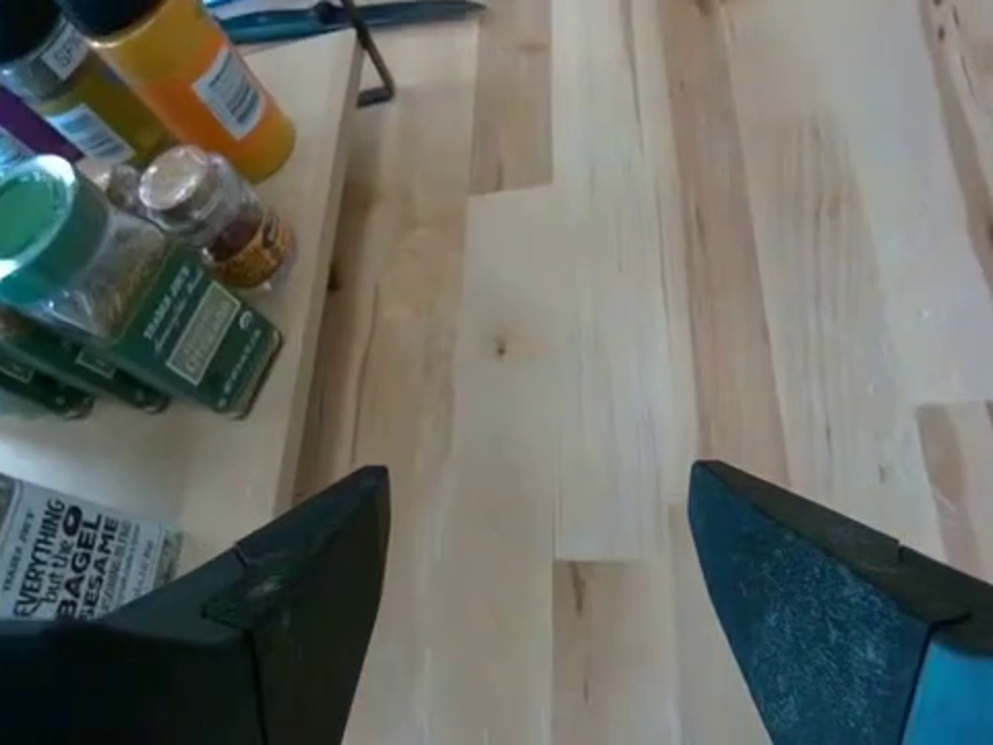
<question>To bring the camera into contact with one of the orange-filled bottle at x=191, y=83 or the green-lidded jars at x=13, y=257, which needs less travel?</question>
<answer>The green-lidded jars</answer>
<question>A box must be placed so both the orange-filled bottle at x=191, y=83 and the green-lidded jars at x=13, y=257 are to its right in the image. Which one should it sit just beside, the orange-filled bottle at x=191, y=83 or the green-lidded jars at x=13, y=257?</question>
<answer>The green-lidded jars</answer>
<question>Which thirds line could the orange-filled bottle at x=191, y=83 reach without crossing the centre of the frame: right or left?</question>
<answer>Left</answer>
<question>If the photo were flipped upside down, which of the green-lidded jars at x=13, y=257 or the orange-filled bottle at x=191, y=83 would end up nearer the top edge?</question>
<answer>The green-lidded jars</answer>
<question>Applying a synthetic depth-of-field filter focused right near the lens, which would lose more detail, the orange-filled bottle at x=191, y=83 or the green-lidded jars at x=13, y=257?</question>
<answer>The orange-filled bottle</answer>
